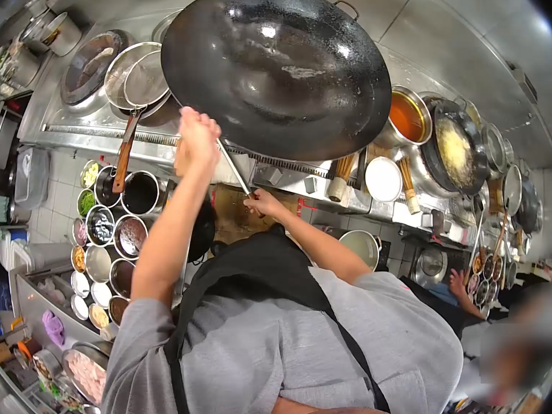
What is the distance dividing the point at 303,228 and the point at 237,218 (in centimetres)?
118.8

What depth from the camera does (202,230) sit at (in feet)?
4.602

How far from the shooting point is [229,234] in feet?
5.033

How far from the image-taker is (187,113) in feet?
1.297

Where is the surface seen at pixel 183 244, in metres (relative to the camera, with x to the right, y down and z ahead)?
(-0.166, 0.067, 0.373)

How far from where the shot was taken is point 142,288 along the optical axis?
30.8cm

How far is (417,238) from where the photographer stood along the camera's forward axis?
61.66 inches

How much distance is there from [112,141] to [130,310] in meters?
0.854

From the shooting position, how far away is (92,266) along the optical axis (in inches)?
25.34

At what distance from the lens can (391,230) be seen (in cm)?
169.2

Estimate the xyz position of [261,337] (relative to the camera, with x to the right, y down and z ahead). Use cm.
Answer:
(-1.2, 12.9, 19.2)

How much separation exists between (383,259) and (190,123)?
1770 mm

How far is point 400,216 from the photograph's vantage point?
84.8 centimetres

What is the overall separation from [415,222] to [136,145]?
123.1cm

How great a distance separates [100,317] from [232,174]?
833 millimetres

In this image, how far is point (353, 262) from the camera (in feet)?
1.436

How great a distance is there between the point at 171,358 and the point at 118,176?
580mm

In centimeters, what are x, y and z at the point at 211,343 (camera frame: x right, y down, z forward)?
(-6.4, 13.9, 19.0)
